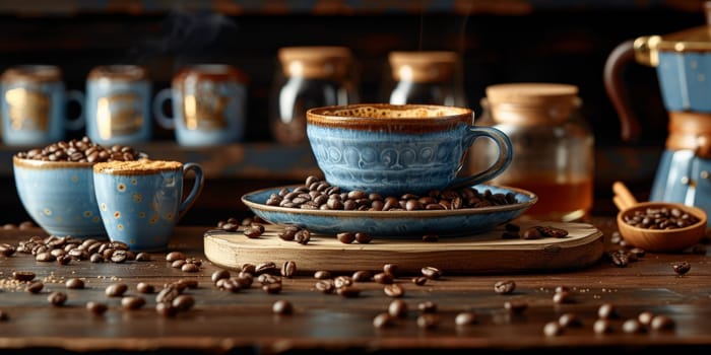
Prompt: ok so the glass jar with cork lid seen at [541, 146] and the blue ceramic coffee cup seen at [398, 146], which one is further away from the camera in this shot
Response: The glass jar with cork lid, it's more distant.

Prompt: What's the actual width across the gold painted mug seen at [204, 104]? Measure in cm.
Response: Close to 8.6 cm.

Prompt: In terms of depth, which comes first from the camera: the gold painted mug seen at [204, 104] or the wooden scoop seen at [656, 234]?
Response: The wooden scoop, by the look of it.

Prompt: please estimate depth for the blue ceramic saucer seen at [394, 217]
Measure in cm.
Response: I'd say 97.2 cm.

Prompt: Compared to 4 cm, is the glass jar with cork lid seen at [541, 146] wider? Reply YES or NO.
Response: YES

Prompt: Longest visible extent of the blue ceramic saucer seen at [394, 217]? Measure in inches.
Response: Somewhere around 6.8 in.

